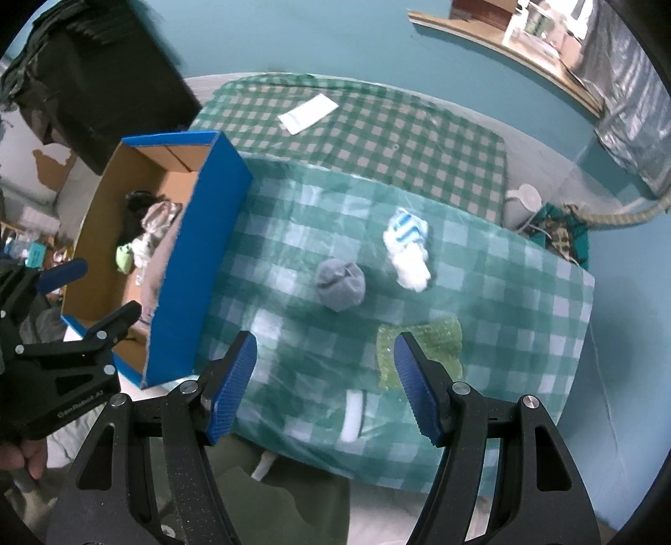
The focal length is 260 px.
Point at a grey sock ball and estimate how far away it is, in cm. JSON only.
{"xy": [341, 284], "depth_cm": 27.2}
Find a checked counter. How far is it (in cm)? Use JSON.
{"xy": [524, 302], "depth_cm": 28.0}
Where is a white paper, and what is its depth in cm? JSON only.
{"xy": [308, 113], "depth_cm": 76.5}
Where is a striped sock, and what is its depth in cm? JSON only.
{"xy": [409, 254], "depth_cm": 27.3}
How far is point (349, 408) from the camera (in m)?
0.278
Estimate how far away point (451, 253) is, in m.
0.307
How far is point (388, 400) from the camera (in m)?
0.281
